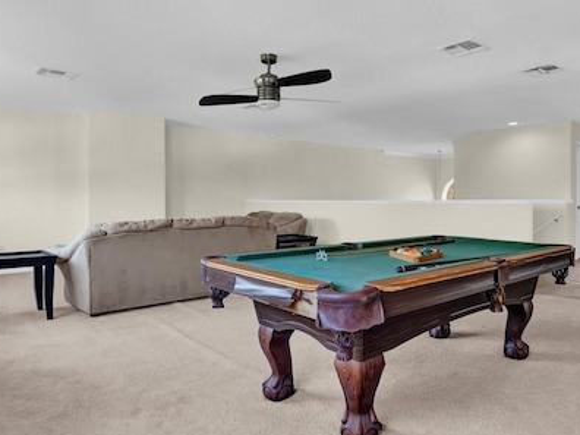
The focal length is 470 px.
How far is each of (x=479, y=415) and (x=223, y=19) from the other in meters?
3.05

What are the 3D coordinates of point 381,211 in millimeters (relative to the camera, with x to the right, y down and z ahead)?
(1284, -85, 6395)

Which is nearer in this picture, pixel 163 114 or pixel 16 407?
pixel 16 407

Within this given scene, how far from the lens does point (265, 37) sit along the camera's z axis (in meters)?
3.78

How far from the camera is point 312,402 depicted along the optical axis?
2.42 m

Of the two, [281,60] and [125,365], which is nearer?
[125,365]

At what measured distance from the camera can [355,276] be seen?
6.95 feet

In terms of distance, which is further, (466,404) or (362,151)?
(362,151)

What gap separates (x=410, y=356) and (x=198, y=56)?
3.17 meters

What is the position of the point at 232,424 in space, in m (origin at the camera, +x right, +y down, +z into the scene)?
(-0.25, 0.94, 2.24)

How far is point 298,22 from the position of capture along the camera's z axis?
11.3 feet

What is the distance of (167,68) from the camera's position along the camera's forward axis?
477 centimetres

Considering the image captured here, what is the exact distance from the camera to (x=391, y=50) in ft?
13.1

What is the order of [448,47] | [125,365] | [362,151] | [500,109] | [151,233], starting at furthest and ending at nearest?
1. [362,151]
2. [500,109]
3. [151,233]
4. [448,47]
5. [125,365]

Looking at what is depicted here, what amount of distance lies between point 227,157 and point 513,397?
723 cm

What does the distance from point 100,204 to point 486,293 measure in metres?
6.11

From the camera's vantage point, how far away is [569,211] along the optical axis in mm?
6322

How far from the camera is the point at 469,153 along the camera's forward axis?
8.72m

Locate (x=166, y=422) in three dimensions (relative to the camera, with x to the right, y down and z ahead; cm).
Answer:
(-56, 94, 231)

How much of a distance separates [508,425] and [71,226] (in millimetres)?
6818

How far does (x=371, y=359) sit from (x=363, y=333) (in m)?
0.12

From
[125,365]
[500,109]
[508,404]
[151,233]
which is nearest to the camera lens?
[508,404]

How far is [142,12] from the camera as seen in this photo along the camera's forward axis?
11.2 ft
